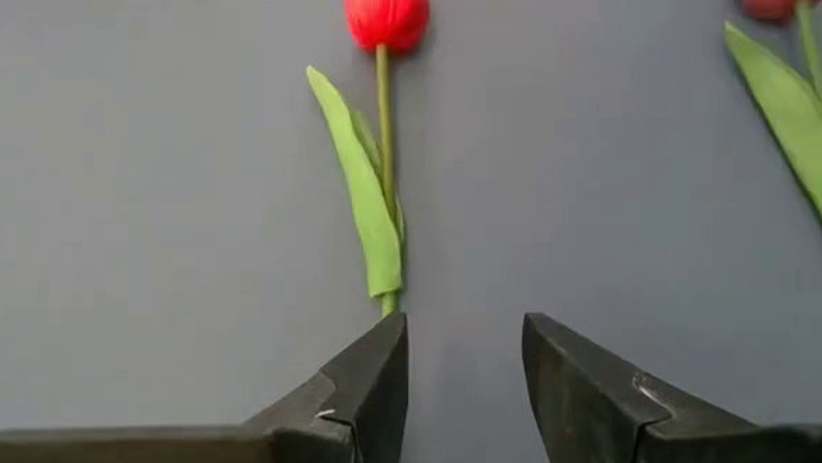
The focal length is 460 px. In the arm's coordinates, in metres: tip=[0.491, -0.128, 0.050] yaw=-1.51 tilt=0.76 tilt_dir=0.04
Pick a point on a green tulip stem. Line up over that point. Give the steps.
Green tulip stem: at (389, 299)
Going straight down, the gripper lands at: (452, 369)
Error right in the picture ~ -0.023 m
Error up in the picture ~ 0.023 m
Picture right, in the arm's axes = (cos(yaw), sin(yaw)) = (cos(-1.51), sin(-1.51)) = (0.061, -0.998)
Picture up, in the arm's axes = (-sin(yaw), cos(yaw)) = (0.998, 0.061)
Move = error right * picture right + error up * picture up = -0.023 * (0.061, -0.998) + 0.023 * (0.998, 0.061) = (0.022, 0.024) m
Target = tip + move = (0.491, -0.128) + (0.022, 0.024) = (0.513, -0.104) m
Distance to move = sqrt(0.022**2 + 0.024**2) = 0.033 m
Lined up to begin with (within 0.02 m)? 0.033 >= 0.02, so no
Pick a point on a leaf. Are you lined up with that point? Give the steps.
Leaf: at (378, 232)
Going straight down, the gripper lands at: (452, 369)
Error right in the picture ~ -0.026 m
Error up in the picture ~ 0.047 m
Picture right, in the arm's axes = (cos(yaw), sin(yaw)) = (cos(-1.51), sin(-1.51)) = (0.061, -0.998)
Picture up, in the arm's axes = (-sin(yaw), cos(yaw)) = (0.998, 0.061)
Move = error right * picture right + error up * picture up = -0.026 * (0.061, -0.998) + 0.047 * (0.998, 0.061) = (0.045, 0.029) m
Target = tip + move = (0.491, -0.128) + (0.045, 0.029) = (0.536, -0.099) m
Distance to move = sqrt(0.045**2 + 0.029**2) = 0.054 m
Lined up (within 0.02 m)? 0.054 >= 0.02, so no
